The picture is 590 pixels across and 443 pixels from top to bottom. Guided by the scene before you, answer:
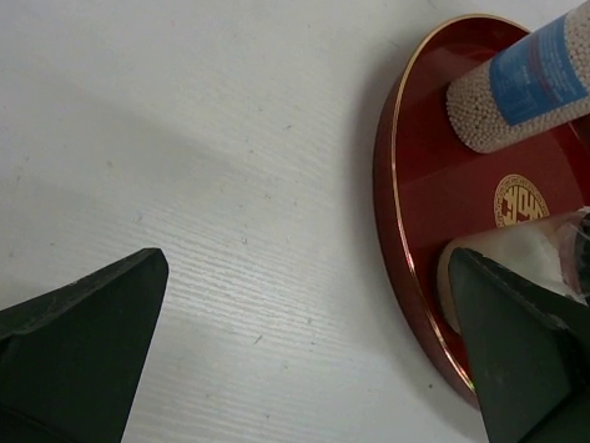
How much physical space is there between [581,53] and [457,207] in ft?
0.372

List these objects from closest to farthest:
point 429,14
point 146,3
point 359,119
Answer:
1. point 146,3
2. point 359,119
3. point 429,14

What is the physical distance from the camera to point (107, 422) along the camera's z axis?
116mm

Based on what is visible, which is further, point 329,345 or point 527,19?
point 527,19

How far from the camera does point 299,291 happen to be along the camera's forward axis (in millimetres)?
239

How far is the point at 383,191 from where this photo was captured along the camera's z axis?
26.2cm

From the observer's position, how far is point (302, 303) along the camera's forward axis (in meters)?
0.239

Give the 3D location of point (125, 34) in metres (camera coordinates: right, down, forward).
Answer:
(-0.077, -0.085, 0.221)

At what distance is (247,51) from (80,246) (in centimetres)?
13.0

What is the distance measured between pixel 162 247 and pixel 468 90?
0.716 ft

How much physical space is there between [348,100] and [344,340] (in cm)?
13.7

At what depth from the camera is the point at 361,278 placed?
0.260 m

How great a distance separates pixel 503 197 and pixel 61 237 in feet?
0.923

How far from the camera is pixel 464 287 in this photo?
133 millimetres

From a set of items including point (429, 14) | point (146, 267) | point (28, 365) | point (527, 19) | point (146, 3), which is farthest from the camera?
point (527, 19)

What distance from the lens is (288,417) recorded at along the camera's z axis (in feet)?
0.728

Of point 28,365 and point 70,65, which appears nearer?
point 28,365

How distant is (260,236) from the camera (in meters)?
0.234

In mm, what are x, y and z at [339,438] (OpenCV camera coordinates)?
(22, 103, 233)

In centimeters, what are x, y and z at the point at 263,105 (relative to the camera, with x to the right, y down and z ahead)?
(-1.6, -6.0, 25.2)

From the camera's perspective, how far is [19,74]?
0.636 ft

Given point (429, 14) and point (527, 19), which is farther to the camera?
point (527, 19)

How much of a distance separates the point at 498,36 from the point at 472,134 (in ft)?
0.338
